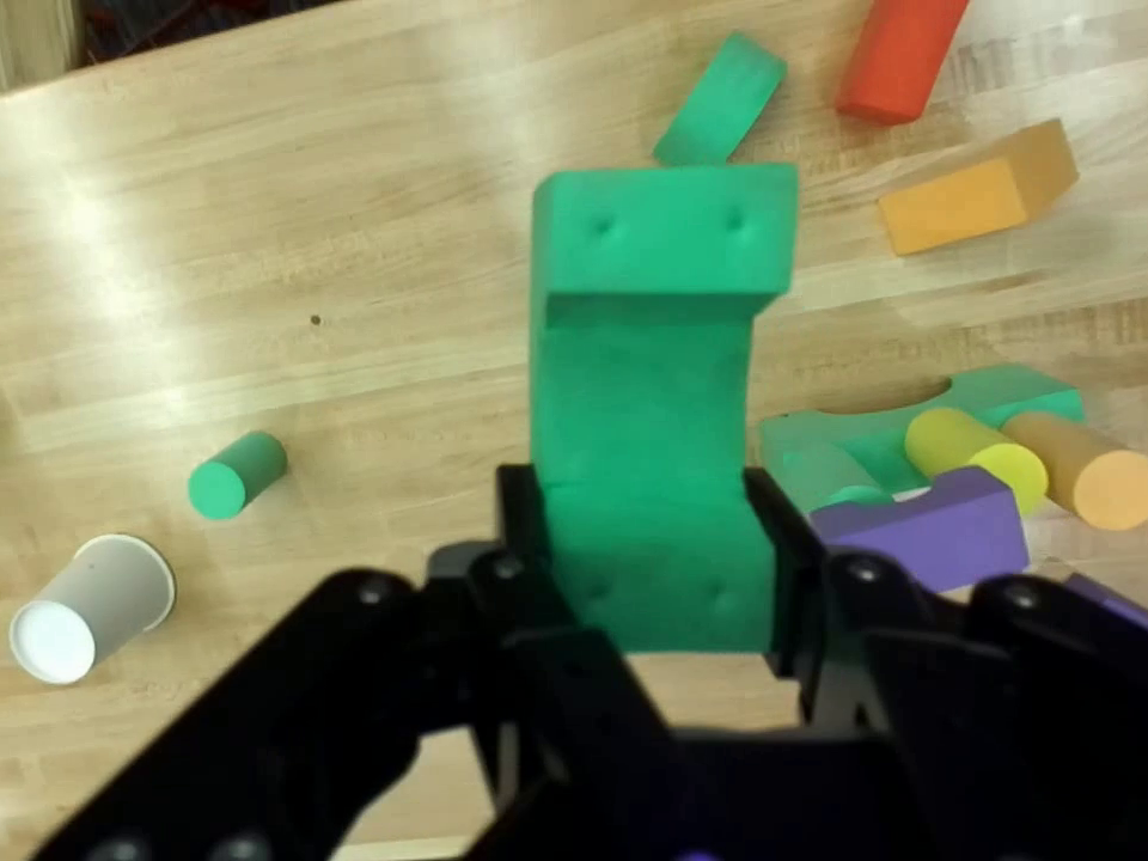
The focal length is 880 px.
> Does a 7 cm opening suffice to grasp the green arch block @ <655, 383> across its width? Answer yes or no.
yes
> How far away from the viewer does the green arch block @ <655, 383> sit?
15.1 cm
